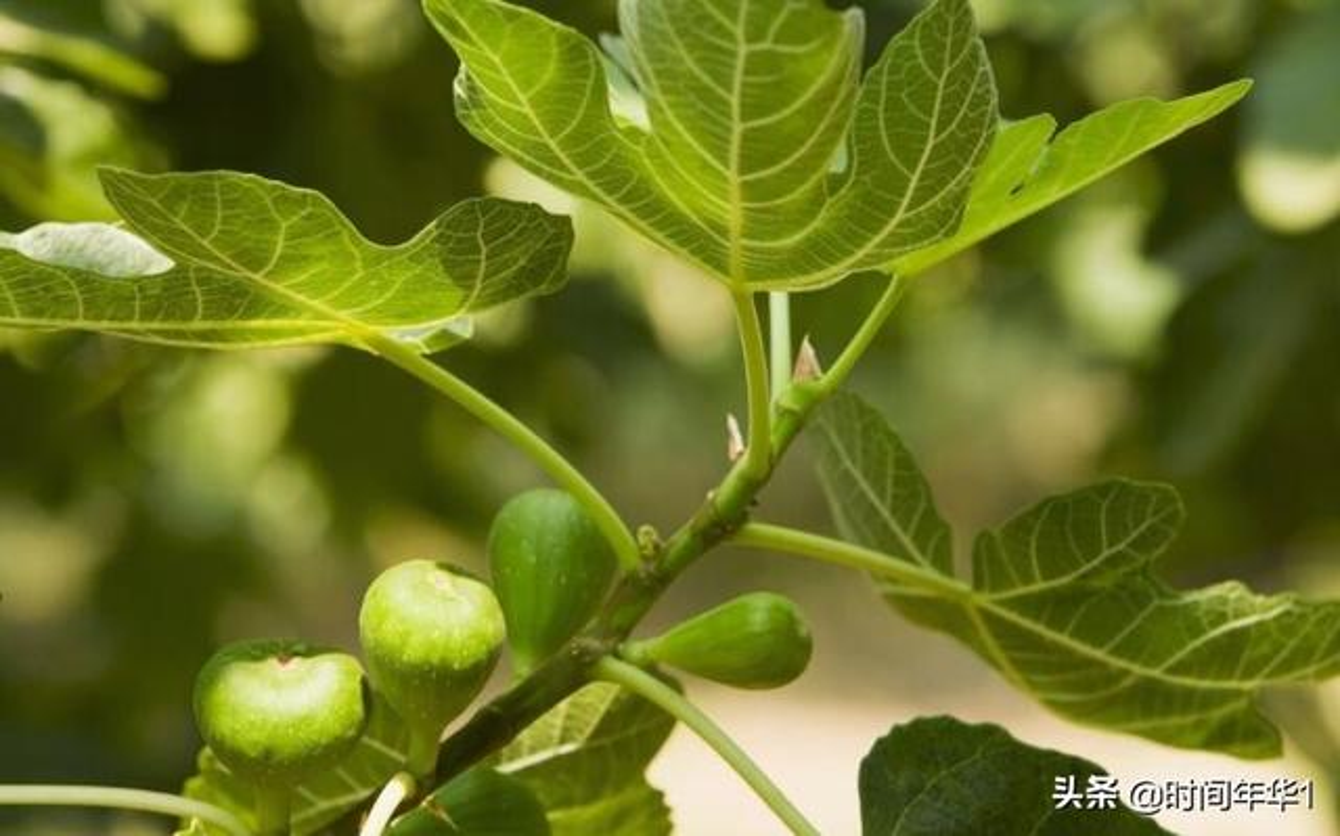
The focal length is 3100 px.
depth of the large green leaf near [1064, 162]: 71.6 cm
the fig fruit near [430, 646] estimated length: 4.7 cm
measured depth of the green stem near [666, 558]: 72.9 cm
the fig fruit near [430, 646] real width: 3.1 cm
